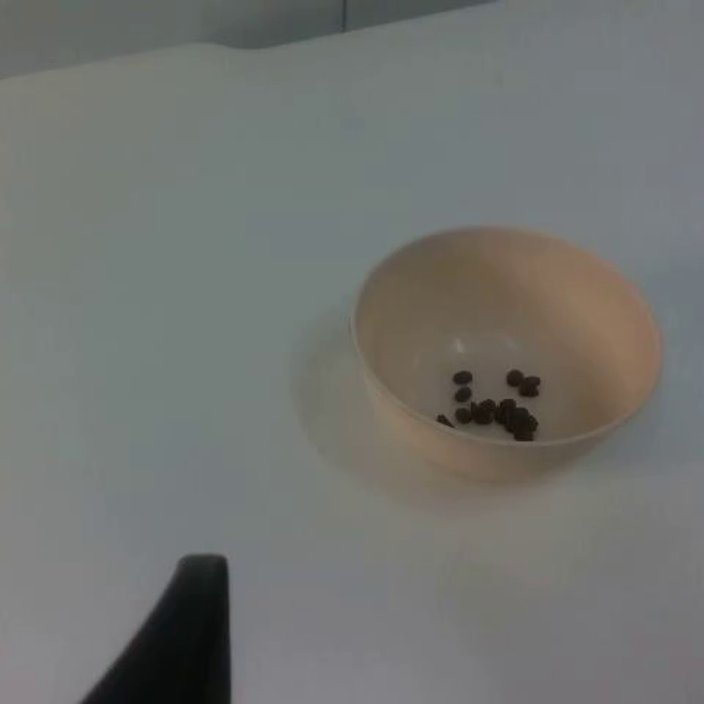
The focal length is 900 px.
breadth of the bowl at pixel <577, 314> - 14.5 centimeters
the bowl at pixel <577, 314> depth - 48.3 centimeters
